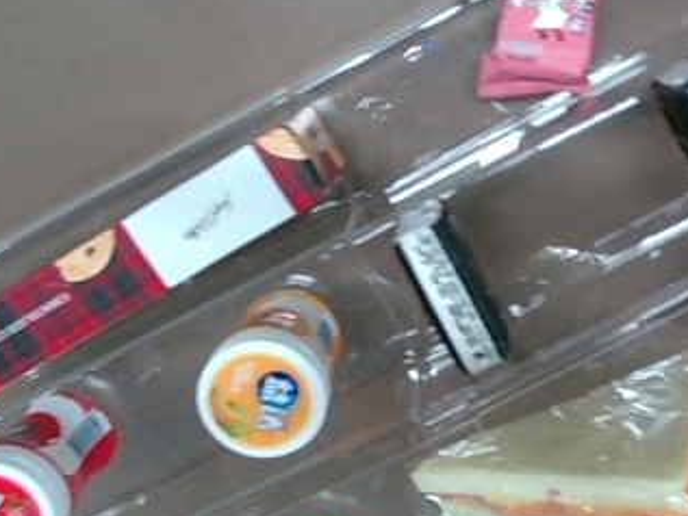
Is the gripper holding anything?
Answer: No gripper is visible in the photo, and nothing is seen being held.
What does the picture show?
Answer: It shows packaged snacks and small lidded containers lying in clear plastic compartments, seen from above.
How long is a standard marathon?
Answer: A standard marathon is about 42.2 kilometres long.
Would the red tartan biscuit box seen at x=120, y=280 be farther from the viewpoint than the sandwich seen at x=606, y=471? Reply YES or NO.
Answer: YES
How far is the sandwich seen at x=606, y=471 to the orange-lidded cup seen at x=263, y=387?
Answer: Around 14.7 centimetres
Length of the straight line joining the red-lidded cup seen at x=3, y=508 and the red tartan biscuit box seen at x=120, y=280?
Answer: Around 11.2 centimetres
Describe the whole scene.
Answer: Clear plastic compartments run diagonally across a plain brownish surface. They hold a red tartan box with cookie pictures, an orange-lidded container, a red-lidded one, a pink packet and some dark packets. What looks like a wrapped sandwich is at the lower right.
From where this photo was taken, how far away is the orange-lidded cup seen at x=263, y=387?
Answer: Around 36.3 centimetres
